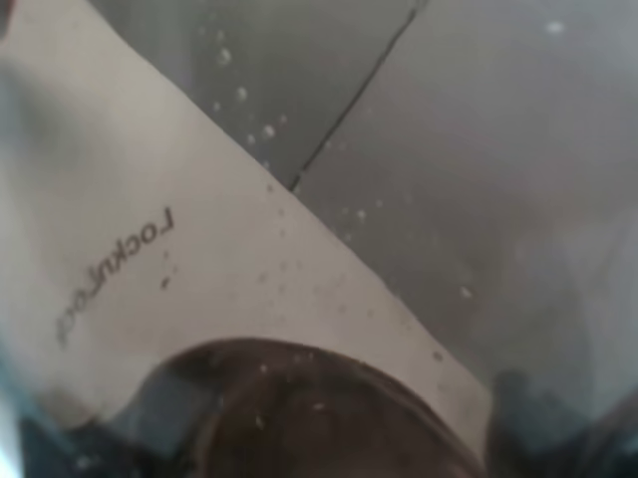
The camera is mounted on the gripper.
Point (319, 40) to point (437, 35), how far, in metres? About 0.098 metres.
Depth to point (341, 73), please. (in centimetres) About 50.2 centimetres.
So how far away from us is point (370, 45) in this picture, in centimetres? About 48.7 centimetres.
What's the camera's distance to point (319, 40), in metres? About 0.503 metres.
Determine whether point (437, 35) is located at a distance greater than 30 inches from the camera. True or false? False.
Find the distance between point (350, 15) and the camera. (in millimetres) About 490 millimetres.
